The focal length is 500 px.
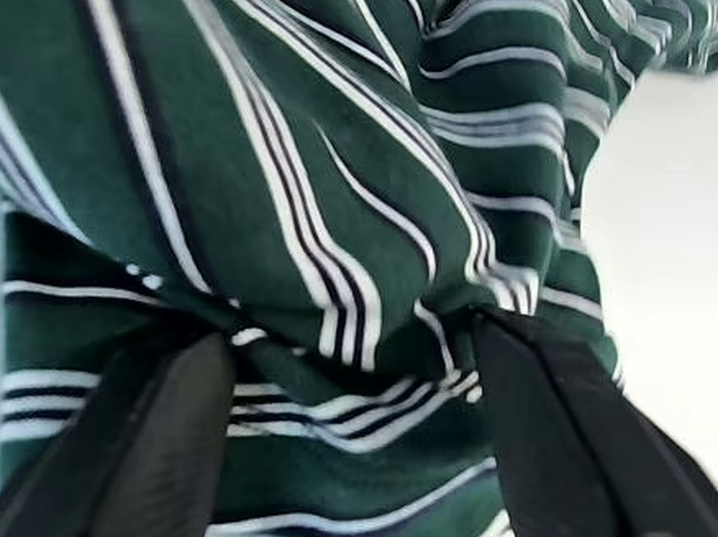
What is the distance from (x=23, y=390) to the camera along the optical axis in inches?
3.29

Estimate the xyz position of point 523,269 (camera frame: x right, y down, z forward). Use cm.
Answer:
(3.9, 0.0, 11.5)

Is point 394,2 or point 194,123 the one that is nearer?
point 194,123

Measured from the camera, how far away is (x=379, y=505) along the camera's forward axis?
0.096 m

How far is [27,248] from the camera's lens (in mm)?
86

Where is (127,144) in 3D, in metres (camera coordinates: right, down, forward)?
(-0.032, -0.017, 0.071)

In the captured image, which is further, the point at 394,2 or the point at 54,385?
the point at 394,2

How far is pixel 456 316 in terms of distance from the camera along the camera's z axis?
101 mm

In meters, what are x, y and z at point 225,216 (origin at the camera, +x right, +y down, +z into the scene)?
(-0.021, -0.008, 0.078)

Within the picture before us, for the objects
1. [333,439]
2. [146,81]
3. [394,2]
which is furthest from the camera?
[394,2]

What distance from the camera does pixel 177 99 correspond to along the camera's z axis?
7.1cm

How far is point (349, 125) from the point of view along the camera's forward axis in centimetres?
9.9

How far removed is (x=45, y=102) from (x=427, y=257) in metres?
0.066

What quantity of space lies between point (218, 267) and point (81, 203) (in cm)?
2.1

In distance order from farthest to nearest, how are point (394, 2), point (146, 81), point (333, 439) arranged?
1. point (394, 2)
2. point (333, 439)
3. point (146, 81)

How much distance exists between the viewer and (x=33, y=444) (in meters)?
0.083

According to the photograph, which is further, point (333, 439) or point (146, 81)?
point (333, 439)

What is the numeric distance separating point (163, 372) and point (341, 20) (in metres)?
0.093

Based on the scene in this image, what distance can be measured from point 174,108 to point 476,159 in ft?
0.283

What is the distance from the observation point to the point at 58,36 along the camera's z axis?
6.8 cm

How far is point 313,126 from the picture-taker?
8.7 centimetres

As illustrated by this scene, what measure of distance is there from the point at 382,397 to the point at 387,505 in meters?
0.021
